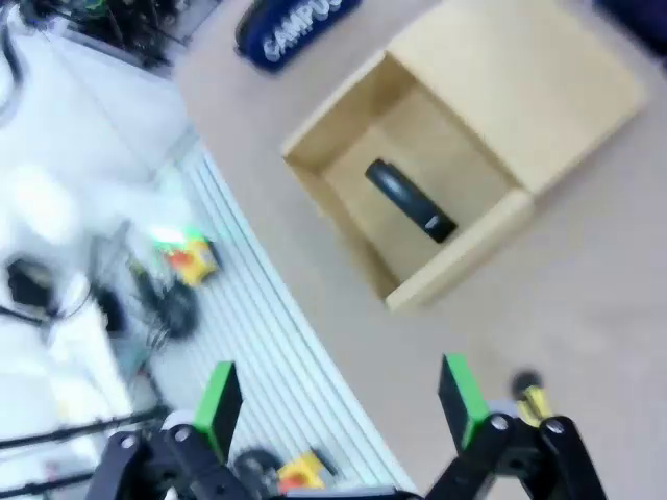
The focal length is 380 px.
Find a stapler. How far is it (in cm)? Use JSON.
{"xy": [410, 201], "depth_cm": 41.4}
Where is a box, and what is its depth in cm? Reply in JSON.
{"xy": [467, 251], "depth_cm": 34.3}
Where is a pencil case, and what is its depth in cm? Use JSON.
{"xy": [297, 27], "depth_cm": 51.2}
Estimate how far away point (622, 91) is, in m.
0.285
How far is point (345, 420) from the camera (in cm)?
63.6
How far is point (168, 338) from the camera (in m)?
0.862
